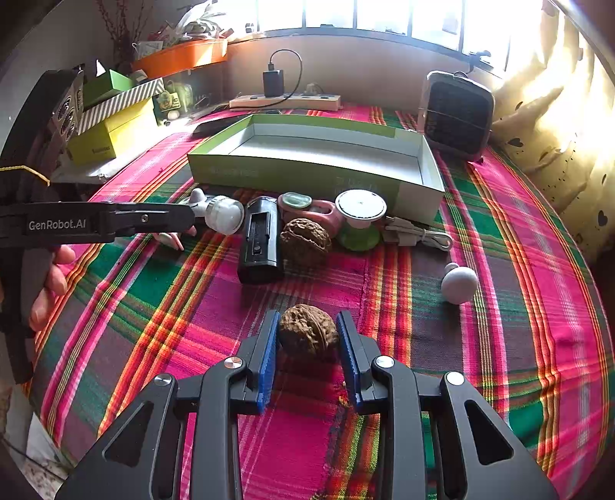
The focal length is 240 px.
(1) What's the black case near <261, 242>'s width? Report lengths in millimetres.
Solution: 24 millimetres
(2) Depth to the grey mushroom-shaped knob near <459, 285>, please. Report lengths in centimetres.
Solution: 12.2 centimetres
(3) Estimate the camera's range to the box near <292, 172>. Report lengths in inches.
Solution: 7.4 inches
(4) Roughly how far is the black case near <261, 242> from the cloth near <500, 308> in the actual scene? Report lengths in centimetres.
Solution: 17.7 centimetres
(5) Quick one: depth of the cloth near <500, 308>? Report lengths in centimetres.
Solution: 12.8 centimetres
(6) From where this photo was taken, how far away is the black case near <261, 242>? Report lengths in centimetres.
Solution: 14.3 centimetres
